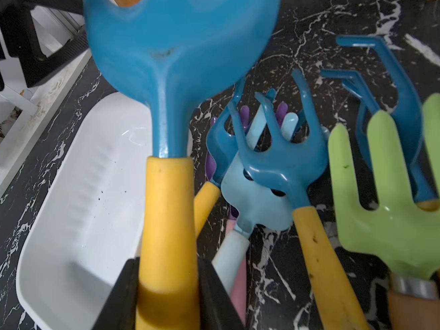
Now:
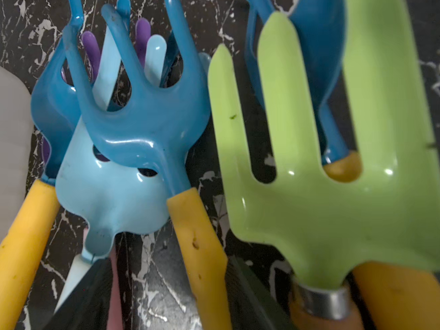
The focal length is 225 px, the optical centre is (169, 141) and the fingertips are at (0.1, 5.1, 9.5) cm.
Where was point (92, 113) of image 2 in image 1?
[245, 151]
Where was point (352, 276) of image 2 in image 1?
[438, 278]
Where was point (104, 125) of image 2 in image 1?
[251, 159]
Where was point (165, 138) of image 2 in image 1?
[293, 173]
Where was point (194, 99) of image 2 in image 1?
[316, 152]
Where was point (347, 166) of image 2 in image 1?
[432, 204]
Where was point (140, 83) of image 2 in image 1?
[278, 138]
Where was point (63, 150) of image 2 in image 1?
[225, 169]
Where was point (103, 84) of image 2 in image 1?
[252, 135]
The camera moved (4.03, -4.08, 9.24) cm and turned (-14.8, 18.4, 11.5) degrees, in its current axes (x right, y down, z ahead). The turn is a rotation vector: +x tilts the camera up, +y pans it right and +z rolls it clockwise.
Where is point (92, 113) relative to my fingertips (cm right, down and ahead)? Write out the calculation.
Same point in image 1: (245, 151)
Lens distortion: small
With the camera's turn undone = (245, 151) rotated by (14.8, -18.4, -11.5) degrees = (166, 85)
Shift in x = 166 - 92 = 74 px
Pixels from centre = 166 - 169 = -3 px
Depth = (focal length * move right - pixels from centre * move ahead) / shift = (225 * 4.03 - (-3) * 9.24) / 74 = (906.75 - (-27.72)) / 74 = 934.47 / 74 = 12.6 cm
Right of the camera = (x - centre x) * depth / focal length = (92 - 169) * 12.6 / 225 = -4.3 cm
Down from the camera = (y - centre y) * depth / focal length = (113 - 141) * 12.6 / 225 = -1.6 cm
Offset = (right, down, depth) - fingertips = (-4.3, -1.6, 12.6) - (0.1, 5.1, 9.5) = (-4.4, -6.7, 3.1) cm
Between the fingers? no
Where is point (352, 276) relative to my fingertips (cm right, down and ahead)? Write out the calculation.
Same point in image 1: (438, 278)
Lens distortion: small
With the camera's turn undone = (438, 278) rotated by (14.8, -18.4, -11.5) degrees = (306, 153)
Shift in y = 153 - 276 = -123 px
Pixels from centre = 153 - 141 = 12 px
Depth = (focal length * move down - pixels from centre * move ahead) / shift = (225 * (-4.08) - 12 * 9.24) / (-123) = (-918 - 110.88) / (-123) = -1028.88 / (-123) = 8.4 cm
Right of the camera ~ 6.9 cm
Down from the camera ~ 4.7 cm
Offset = (right, down, depth) - fingertips = (6.9, 4.7, 8.4) - (0.1, 5.1, 9.5) = (6.8, -0.4, -1.1) cm
Between the fingers? no
